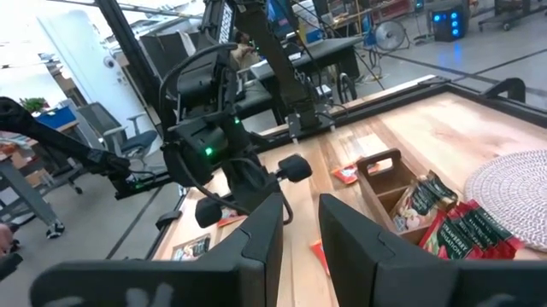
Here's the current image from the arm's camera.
Q: Pulling the round white woven disc @ <506, 186> to centre it in the picture: is the leading edge its right or left side?
A: left
Q: I want a half-size crop that includes the round white woven disc @ <506, 186>. Which half do I discard, left or right?
A: left
